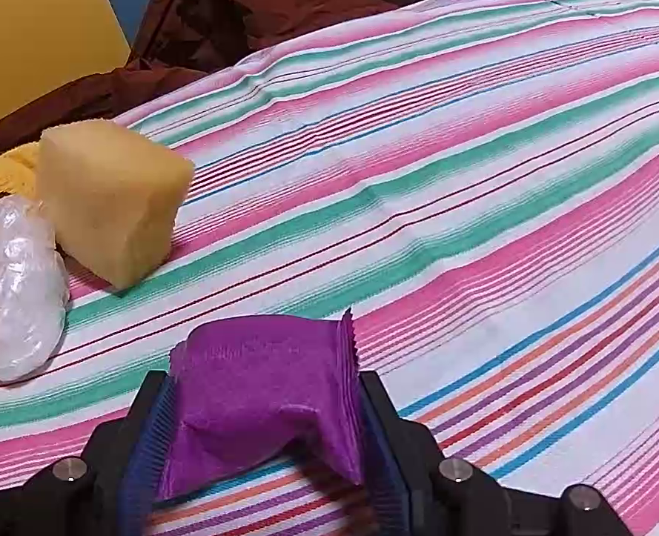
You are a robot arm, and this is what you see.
Operator: How far away does the striped tablecloth at column 531, row 203 sit from the point where this was shot? Report lengths in mm. Leave out the unit.
Robot: 180
Operator: camera-to-point column 528, row 339 minus camera-to-purple snack packet at column 264, row 396? Report lengths in mm. Leave out the unit.
Robot: 35
Operator: Report the depth value at point column 441, row 351. Report lengths in mm. Leave out the unit.
Robot: 139
Operator: How far does point column 395, row 170 lie from the point of view of this shot? Report lengths in mm. Leave out the unit.
Robot: 212
Operator: I'm trying to figure out if point column 273, row 429 or point column 285, row 169 is closer to the camera. Which?
Robot: point column 273, row 429
Operator: Tell me: point column 561, row 380 or point column 24, row 161, which is nearer the camera?
Robot: point column 561, row 380
